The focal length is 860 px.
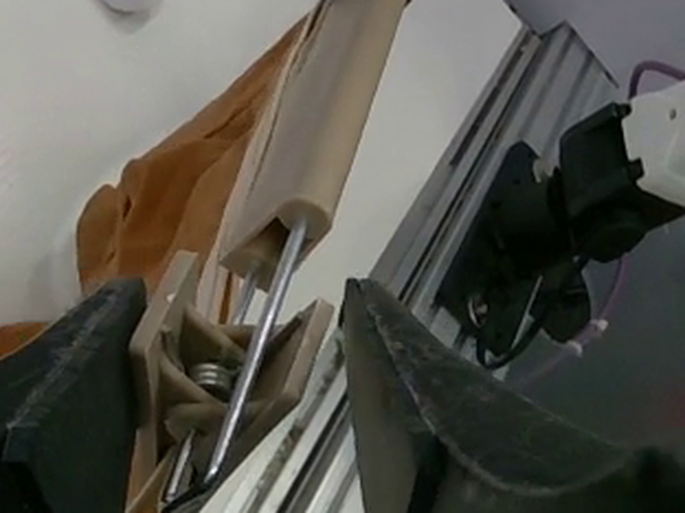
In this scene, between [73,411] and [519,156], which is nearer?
[73,411]

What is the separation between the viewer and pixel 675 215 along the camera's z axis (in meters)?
0.569

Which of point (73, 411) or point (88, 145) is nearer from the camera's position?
point (73, 411)

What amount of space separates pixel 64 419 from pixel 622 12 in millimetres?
841

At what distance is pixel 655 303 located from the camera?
79.8 cm

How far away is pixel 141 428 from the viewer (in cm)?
13.1

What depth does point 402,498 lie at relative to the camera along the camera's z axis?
0.076 meters

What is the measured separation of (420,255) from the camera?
2.014 feet

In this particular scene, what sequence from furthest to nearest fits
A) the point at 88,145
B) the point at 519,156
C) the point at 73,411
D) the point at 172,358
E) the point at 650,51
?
the point at 650,51, the point at 519,156, the point at 88,145, the point at 172,358, the point at 73,411

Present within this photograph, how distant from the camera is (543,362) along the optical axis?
2.183 feet

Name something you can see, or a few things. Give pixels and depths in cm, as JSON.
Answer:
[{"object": "clip", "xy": [231, 367], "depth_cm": 14.4}]

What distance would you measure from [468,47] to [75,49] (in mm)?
384

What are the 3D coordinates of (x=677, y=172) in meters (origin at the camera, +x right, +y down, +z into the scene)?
(0.204, -0.053, 0.538)

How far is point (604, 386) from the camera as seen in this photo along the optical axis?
0.707 meters

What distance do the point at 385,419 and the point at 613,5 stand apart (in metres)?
0.830

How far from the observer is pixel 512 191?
66.6 centimetres

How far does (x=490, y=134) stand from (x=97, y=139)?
14.26 inches

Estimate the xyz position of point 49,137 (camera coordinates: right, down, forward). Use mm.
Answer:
(-160, -65, 454)
